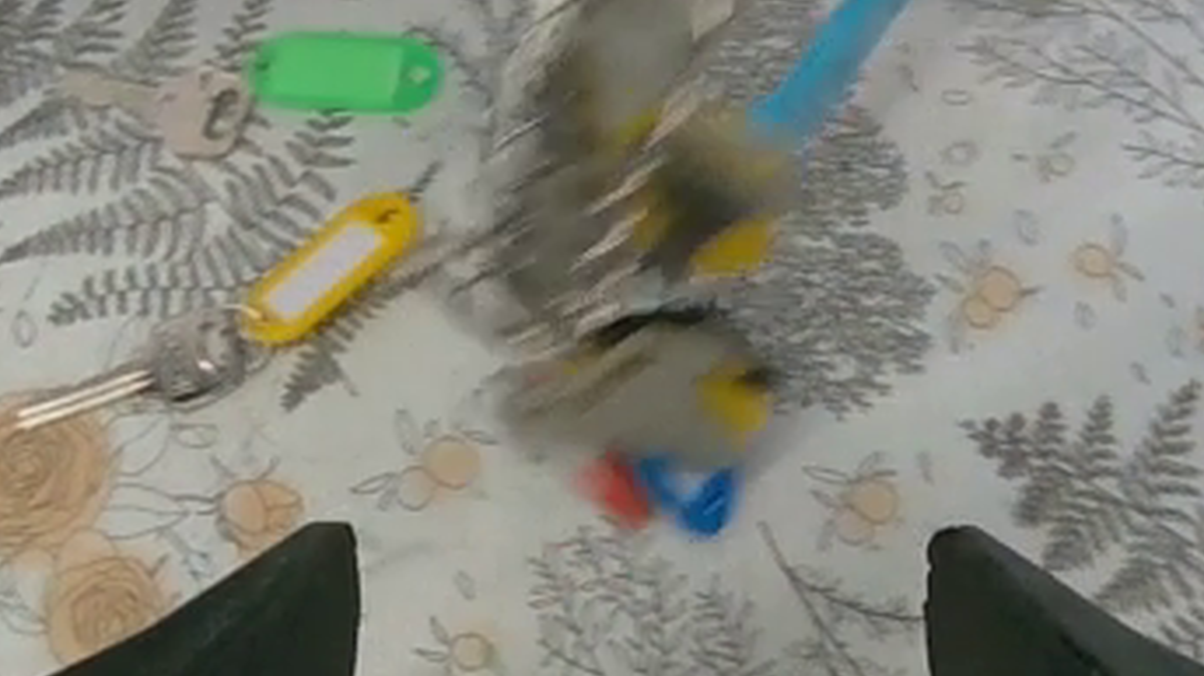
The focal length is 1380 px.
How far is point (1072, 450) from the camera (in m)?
0.303
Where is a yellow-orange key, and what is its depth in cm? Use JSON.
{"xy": [379, 225], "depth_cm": 32.4}
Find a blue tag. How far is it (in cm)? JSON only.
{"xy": [698, 506], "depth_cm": 29.9}
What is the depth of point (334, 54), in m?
0.344
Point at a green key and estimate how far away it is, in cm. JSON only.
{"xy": [309, 68], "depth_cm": 34.3}
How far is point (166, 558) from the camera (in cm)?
30.2
